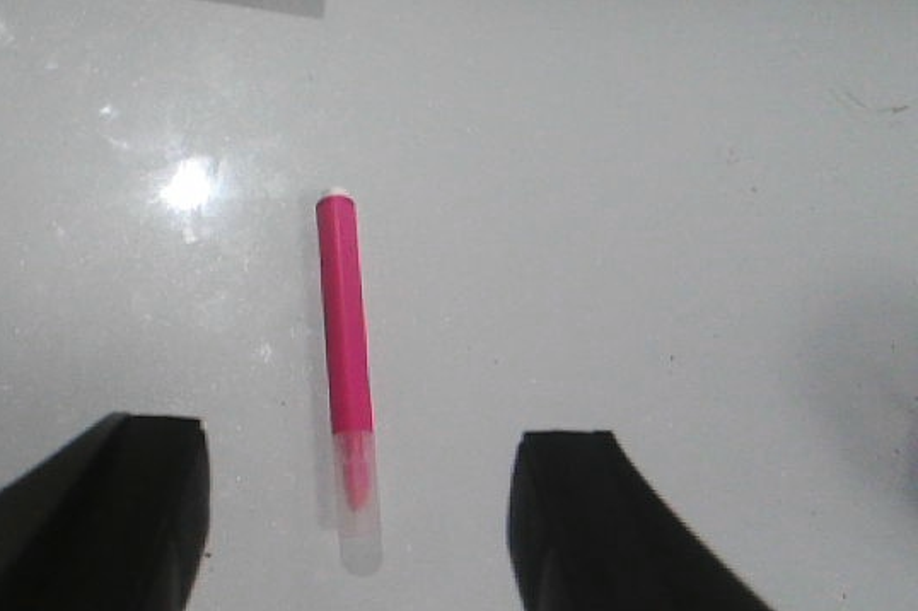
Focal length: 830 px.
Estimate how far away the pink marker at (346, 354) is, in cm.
30.9
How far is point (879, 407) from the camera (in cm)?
34.0
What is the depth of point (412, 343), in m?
0.327
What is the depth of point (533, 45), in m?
0.385
